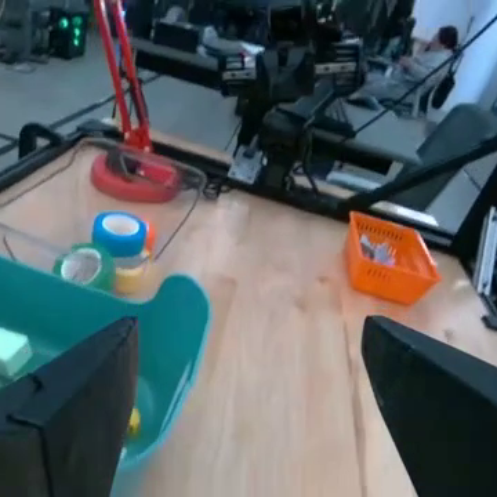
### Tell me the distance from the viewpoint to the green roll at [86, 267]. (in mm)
444 mm

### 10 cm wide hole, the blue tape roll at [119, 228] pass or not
yes

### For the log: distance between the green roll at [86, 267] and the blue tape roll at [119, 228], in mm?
80 mm

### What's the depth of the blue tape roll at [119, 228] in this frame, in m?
0.509 m

